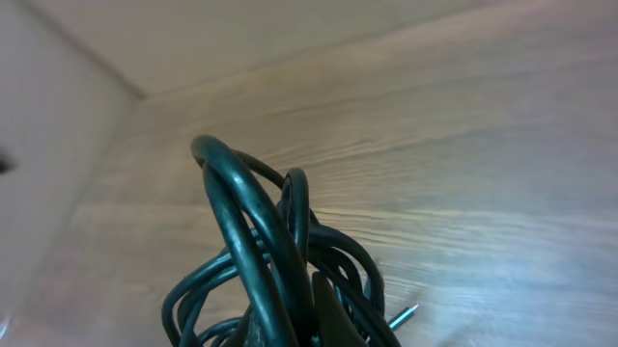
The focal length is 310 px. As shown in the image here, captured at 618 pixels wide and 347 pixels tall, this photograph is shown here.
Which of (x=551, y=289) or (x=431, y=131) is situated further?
(x=431, y=131)

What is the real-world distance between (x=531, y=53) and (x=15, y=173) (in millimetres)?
1109

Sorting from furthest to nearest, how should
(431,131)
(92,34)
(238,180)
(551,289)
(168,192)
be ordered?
(92,34), (168,192), (431,131), (551,289), (238,180)

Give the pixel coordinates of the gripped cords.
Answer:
(257, 240)

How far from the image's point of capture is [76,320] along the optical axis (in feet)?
2.079

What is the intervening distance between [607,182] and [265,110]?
0.550m

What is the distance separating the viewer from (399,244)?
39.5cm

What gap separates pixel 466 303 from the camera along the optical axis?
329 millimetres

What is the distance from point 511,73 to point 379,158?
0.706ft

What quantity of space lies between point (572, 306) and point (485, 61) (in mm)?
341

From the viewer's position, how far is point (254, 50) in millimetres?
738

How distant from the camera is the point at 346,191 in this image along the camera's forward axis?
0.471 m

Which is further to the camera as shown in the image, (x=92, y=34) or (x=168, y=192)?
(x=92, y=34)

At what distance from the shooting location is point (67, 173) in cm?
87.0

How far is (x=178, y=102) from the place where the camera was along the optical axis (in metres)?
0.895

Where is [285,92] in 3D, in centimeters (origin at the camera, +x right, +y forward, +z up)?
(-4.5, 66.9, 17.1)

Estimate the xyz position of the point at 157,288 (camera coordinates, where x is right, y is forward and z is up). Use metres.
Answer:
(-0.270, 0.566, -0.212)

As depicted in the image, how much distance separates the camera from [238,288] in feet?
1.573
